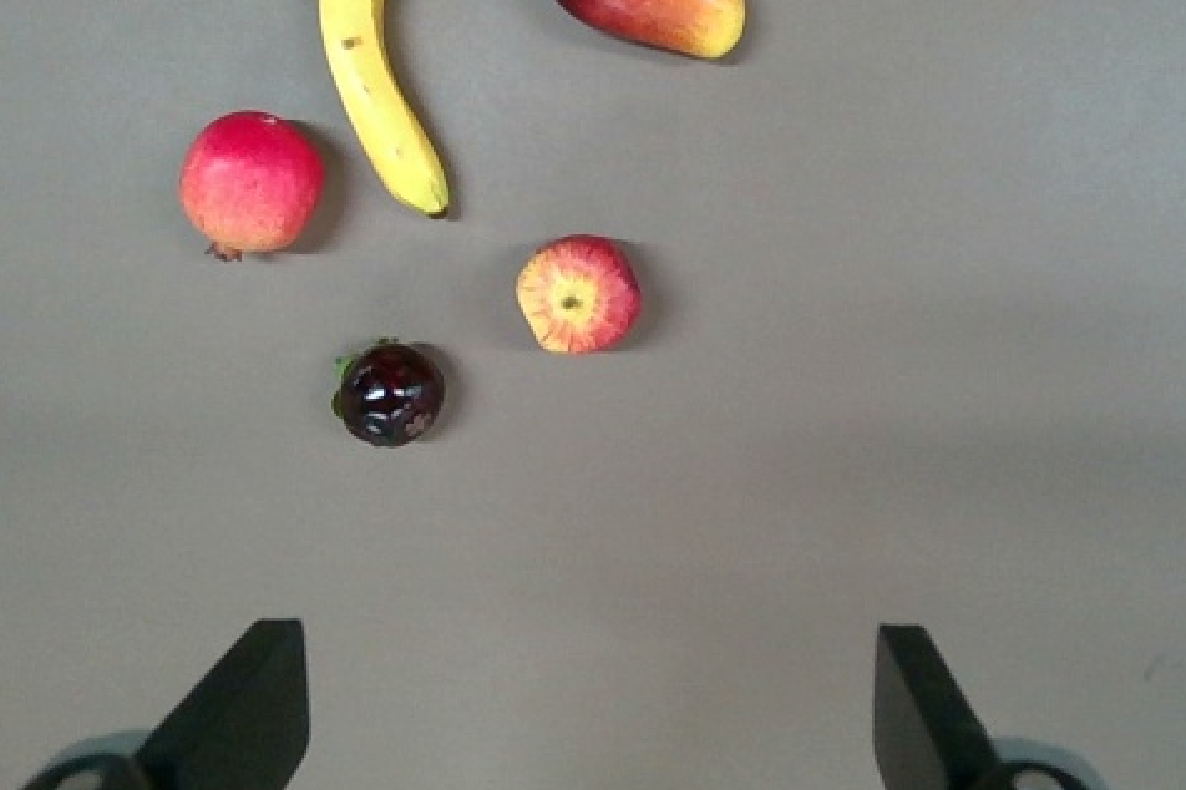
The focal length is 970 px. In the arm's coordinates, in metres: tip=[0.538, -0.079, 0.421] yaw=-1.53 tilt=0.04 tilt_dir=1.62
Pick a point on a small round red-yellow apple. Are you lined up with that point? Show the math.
Small round red-yellow apple: at (579, 292)
Where the gripper would land: (666, 349)
Offset right in the image: about -0.044 m
Offset up in the image: about 0.041 m
Image right, in the arm's axes = (cos(yaw), sin(yaw)) = (cos(-1.53), sin(-1.53)) = (0.041, -0.999)
Image up, in the arm's axes = (-sin(yaw), cos(yaw)) = (0.999, 0.041)
Move = offset right * image right + offset up * image up = -0.044 * (0.041, -0.999) + 0.041 * (0.999, 0.041) = (0.039, 0.046) m
Goal = tip + move = (0.538, -0.079) + (0.039, 0.046) = (0.577, -0.033) m
Length of the move = sqrt(0.039^2 + 0.046^2) = 0.060 m
Lined up (within 0.02 m)? 0.060 >= 0.02, so no
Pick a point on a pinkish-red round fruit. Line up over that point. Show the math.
Pinkish-red round fruit: at (252, 173)
Where the gripper would land: (666, 349)
Offset right in the image: about -0.222 m
Offset up in the image: about 0.109 m
Image right, in the arm's axes = (cos(yaw), sin(yaw)) = (cos(-1.53), sin(-1.53)) = (0.041, -0.999)
Image up, in the arm's axes = (-sin(yaw), cos(yaw)) = (0.999, 0.041)
Move = offset right * image right + offset up * image up = -0.222 * (0.041, -0.999) + 0.109 * (0.999, 0.041) = (0.100, 0.226) m
Goal = tip + move = (0.538, -0.079) + (0.100, 0.226) = (0.638, 0.147) m
Length of the move = sqrt(0.100^2 + 0.226^2) = 0.247 m
Lined up before the move (within 0.02 m)? 0.247 >= 0.02, so no
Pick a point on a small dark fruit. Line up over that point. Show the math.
Small dark fruit: at (389, 387)
Where the gripper would land: (666, 349)
Offset right in the image: about -0.157 m
Offset up in the image: about -0.014 m
Image right, in the arm's axes = (cos(yaw), sin(yaw)) = (cos(-1.53), sin(-1.53)) = (0.041, -0.999)
Image up, in the arm's axes = (-sin(yaw), cos(yaw)) = (0.999, 0.041)
Move = offset right * image right + offset up * image up = -0.157 * (0.041, -0.999) + (-0.014) * (0.999, 0.041) = (-0.020, 0.156) m
Goal = tip + move = (0.538, -0.079) + (-0.020, 0.156) = (0.518, 0.077) m
Length of the move = sqrt((-0.020)^2 + 0.156^2) = 0.157 m
Lined up before the move (within 0.02 m)? 0.157 >= 0.02, so no
